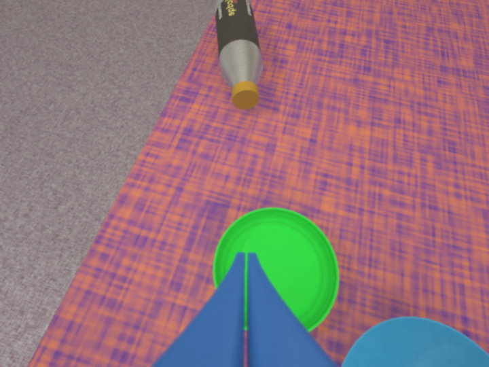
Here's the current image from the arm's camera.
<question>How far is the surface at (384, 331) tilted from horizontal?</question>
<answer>46 degrees.</answer>
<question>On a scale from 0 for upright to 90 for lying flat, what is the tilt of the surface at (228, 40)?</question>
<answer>58 degrees.</answer>
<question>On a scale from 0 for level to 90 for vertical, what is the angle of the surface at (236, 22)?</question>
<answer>4 degrees.</answer>
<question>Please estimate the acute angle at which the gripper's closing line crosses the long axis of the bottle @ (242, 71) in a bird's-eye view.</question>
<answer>83 degrees.</answer>
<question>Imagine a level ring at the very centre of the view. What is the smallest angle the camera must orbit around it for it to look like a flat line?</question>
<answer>65 degrees.</answer>
